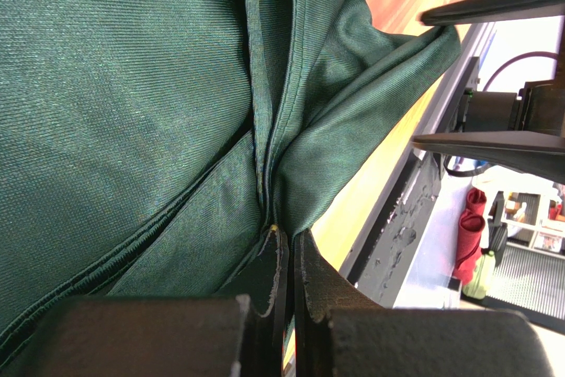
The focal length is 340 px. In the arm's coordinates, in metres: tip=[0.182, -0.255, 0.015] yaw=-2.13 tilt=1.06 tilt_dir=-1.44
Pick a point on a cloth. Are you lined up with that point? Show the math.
Cloth: at (170, 123)
Where the gripper would land if lowered vertically: (268, 227)
Gap right in the image ≈ -0.048 m
Gap up in the image ≈ 0.051 m
Image right, in the arm's axes = (cos(yaw), sin(yaw)) = (cos(-2.13), sin(-2.13)) = (-0.531, -0.848)
Image up, in the arm's axes = (-sin(yaw), cos(yaw)) = (0.848, -0.531)
Move = gap right · image right + gap up · image up = -0.048 · (-0.531, -0.848) + 0.051 · (0.848, -0.531) = (0.069, 0.014) m
Goal = tip + move = (0.182, -0.255) + (0.069, 0.014) = (0.251, -0.241) m
Distance to move = √(0.069² + 0.014²) = 0.070 m
Lined up (within 0.02 m)? 0.070 ≥ 0.02, so no
